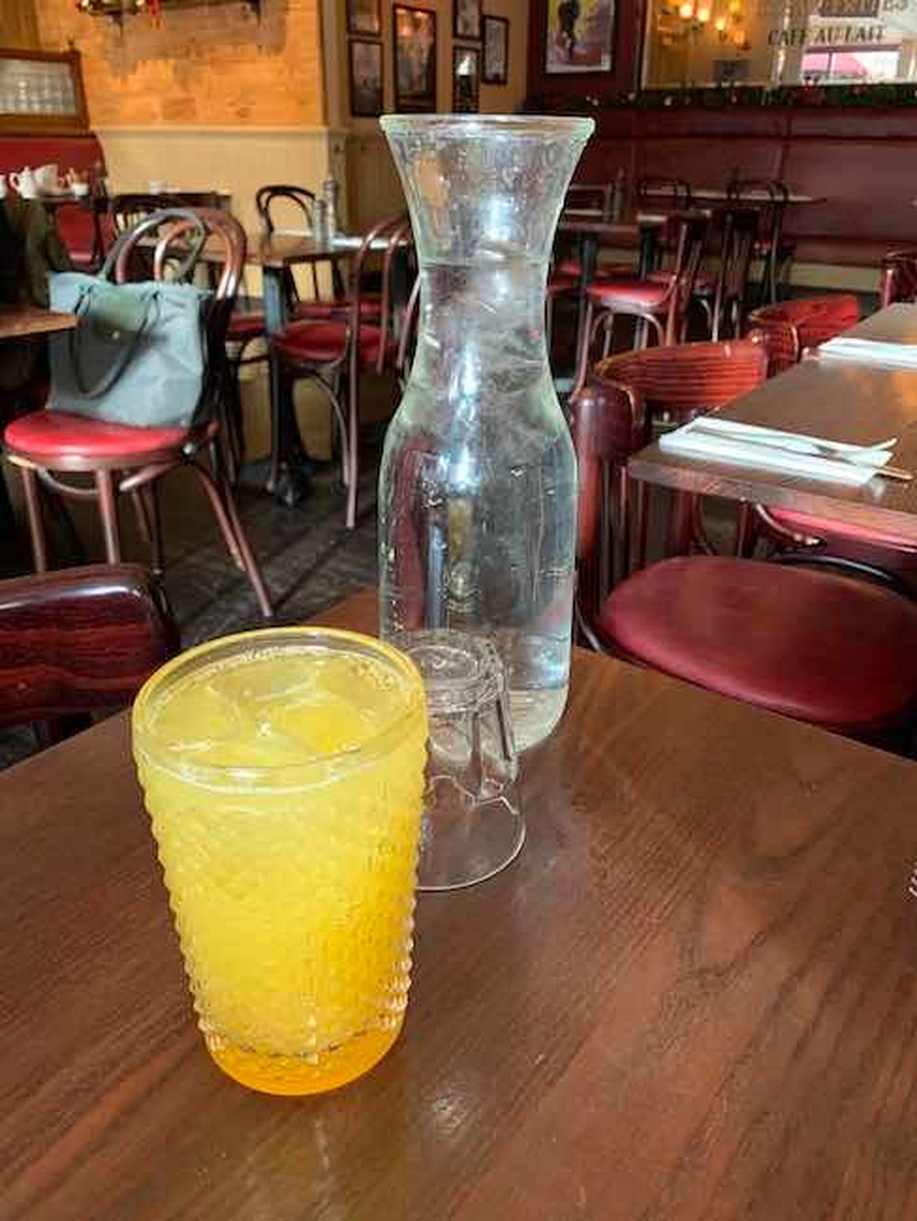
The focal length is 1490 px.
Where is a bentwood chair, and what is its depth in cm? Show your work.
Pixel: (346, 350)
Edge pixels: (346, 523), (380, 222)
Apparent size = sqrt((380 - 346)**2 + (523 - 222)**2) = 303 px
Physical size ~ 83.4 cm
Distance = focal length * physical size / apparent size = 1490 * 83.4 / 303 = 410.1 cm
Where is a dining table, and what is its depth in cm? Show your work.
Pixel: (277, 318)
Edge pixels: (277, 500), (310, 235)
Apparent size = sqrt((310 - 277)**2 + (500 - 235)**2) = 267 px
Physical size ~ 75.8 cm
Distance = focal length * physical size / apparent size = 1490 * 75.8 / 267 = 423.0 cm
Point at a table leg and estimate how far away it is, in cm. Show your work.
Pixel: (282, 412)
Edge pixels: (271, 269), (290, 508)
Apparent size = sqrt((290 - 271)**2 + (508 - 269)**2) = 240 px
Physical size ~ 67.8 cm
Distance = focal length * physical size / apparent size = 1490 * 67.8 / 240 = 420.9 cm
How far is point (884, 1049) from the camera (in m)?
1.46
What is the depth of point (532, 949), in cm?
150.6
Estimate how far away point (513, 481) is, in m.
1.65
